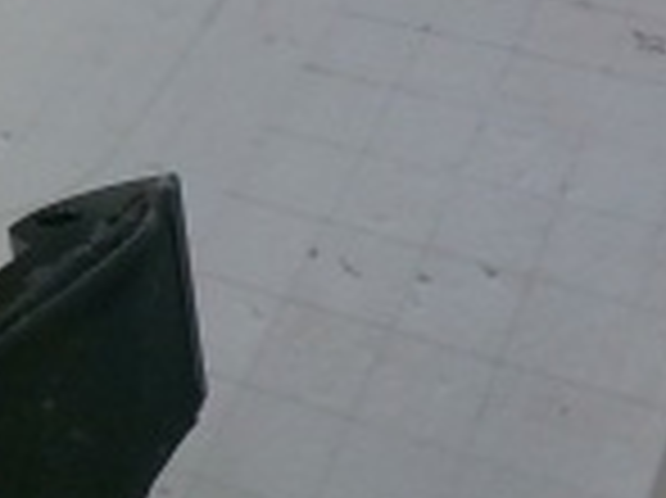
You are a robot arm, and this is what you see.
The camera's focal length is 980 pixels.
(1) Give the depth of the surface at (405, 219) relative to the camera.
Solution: That's 8.5 inches.
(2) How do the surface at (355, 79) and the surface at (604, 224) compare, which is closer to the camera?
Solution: I'd say the surface at (604, 224).
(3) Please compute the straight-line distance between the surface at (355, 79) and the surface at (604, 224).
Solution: Around 2.9 inches, point to point.
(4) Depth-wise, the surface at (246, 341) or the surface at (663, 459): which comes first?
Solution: The surface at (663, 459).
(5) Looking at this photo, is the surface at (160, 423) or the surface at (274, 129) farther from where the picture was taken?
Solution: The surface at (274, 129), by depth.
